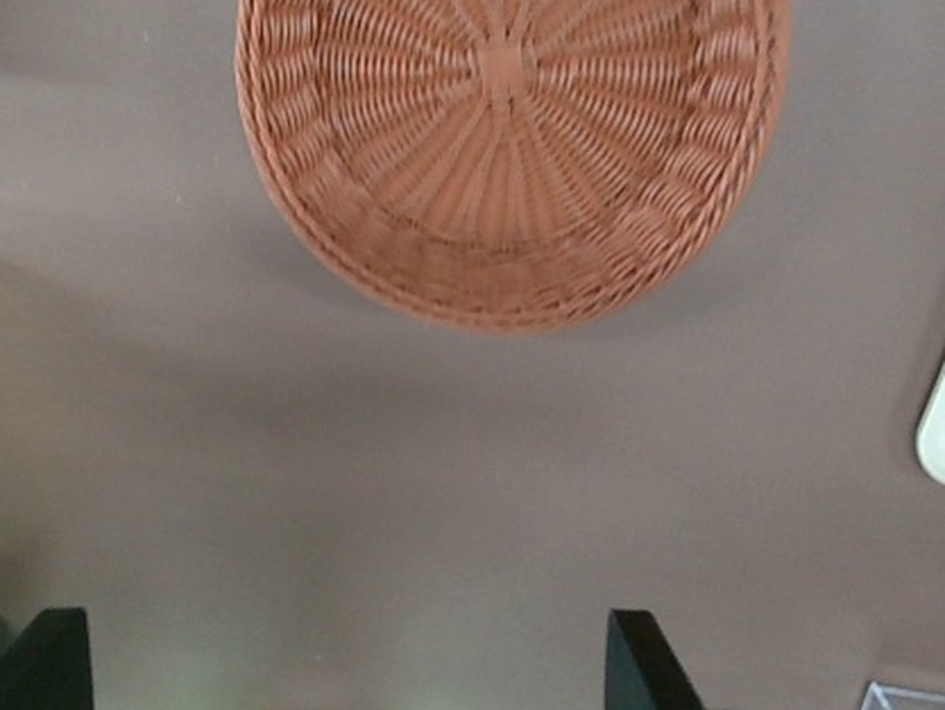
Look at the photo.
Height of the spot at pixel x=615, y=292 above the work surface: 0.051 m.
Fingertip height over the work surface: 0.410 m.
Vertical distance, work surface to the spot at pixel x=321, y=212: 0.044 m.
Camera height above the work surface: 0.547 m.
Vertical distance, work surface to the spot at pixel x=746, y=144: 0.055 m.
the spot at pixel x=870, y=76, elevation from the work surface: 0.000 m.
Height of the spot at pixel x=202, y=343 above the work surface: 0.000 m.
